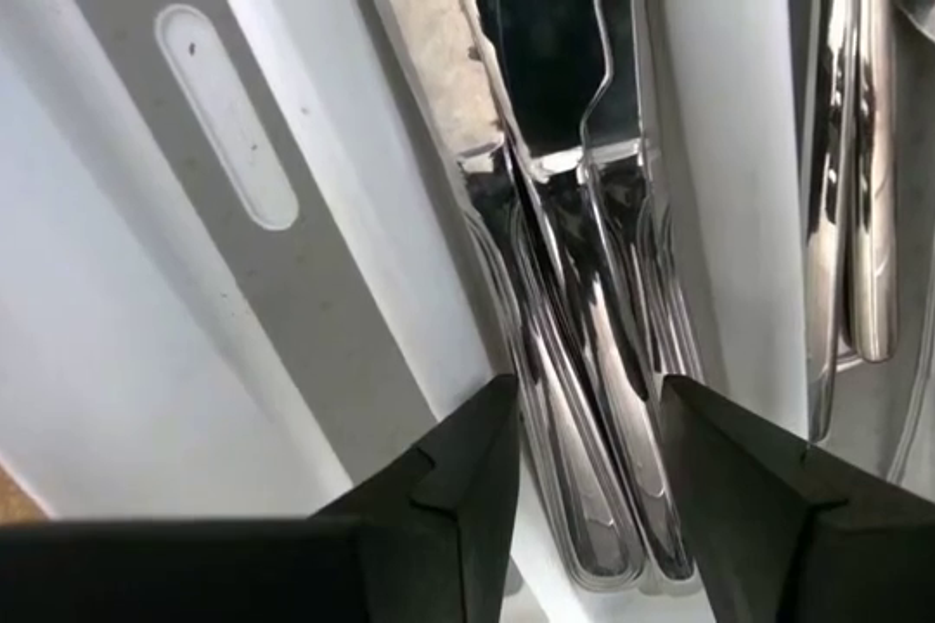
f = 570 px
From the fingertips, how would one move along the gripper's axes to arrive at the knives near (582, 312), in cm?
Left: 0.2 centimetres, up: 1.7 centimetres, forward: 0.8 centimetres
